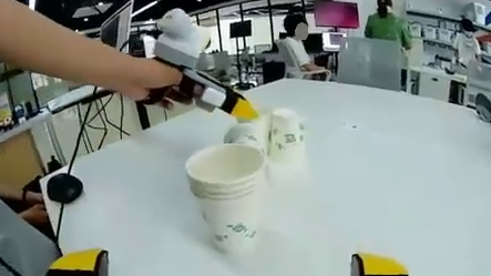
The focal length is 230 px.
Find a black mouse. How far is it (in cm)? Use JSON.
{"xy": [64, 187], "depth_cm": 34.9}
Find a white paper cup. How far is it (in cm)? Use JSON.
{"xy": [286, 149], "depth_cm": 38.2}
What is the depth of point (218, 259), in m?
0.226
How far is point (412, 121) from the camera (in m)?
0.516
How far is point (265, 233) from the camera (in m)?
0.255
